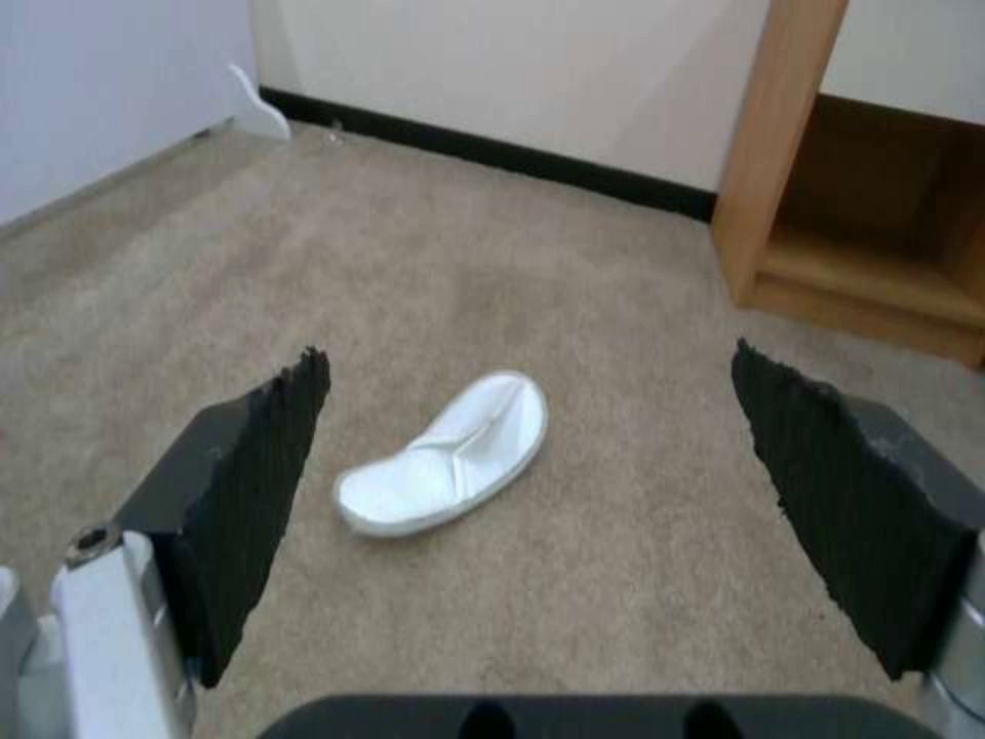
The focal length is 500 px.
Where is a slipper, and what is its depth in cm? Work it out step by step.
Pixel: (446, 457)
Edge pixels: (354, 530), (544, 396)
Size in pixels = √((544 − 354)² + (530 − 396)²) = 232 px
Actual size ≈ 25.1 cm
Distance = focal length × actual size / size in pixels = 500 × 25.1 / 232 = 54.1 cm
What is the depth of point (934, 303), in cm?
81.8
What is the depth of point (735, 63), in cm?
99.7
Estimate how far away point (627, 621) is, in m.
0.456
